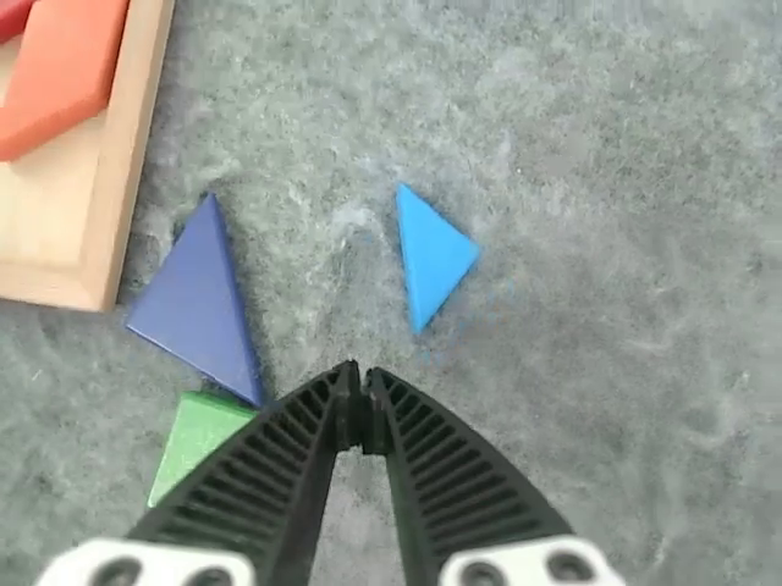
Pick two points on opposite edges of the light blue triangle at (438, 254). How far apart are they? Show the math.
Physical size: about 2.4 cm
Endpoints: (404, 259), (478, 250)
Size in pixels = sqrt((478 - 404)^2 + (259 - 250)^2) = 75 px
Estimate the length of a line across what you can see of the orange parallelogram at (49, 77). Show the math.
Physical size: about 2.8 cm
Endpoints: (14, 70), (110, 89)
Size in pixels = sqrt((110 - 14)^2 + (89 - 70)^2) = 98 px
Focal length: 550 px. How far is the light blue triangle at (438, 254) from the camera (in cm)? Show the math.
Distance = focal length * physical size / size in pixels = 550 * 2.4 / 75 = 17.6 cm
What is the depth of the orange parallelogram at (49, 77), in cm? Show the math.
Distance = focal length * physical size / size in pixels = 550 * 2.8 / 98 = 15.7 cm
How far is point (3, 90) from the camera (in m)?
0.170
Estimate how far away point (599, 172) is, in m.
0.192
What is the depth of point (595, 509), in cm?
18.5
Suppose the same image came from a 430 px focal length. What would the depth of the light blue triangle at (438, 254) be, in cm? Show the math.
Distance = focal length * physical size / size in pixels = 430 * 2.4 / 75 = 13.8 cm
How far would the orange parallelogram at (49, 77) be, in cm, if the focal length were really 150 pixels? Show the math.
Distance = focal length * physical size / size in pixels = 150 * 2.8 / 98 = 4.3 cm
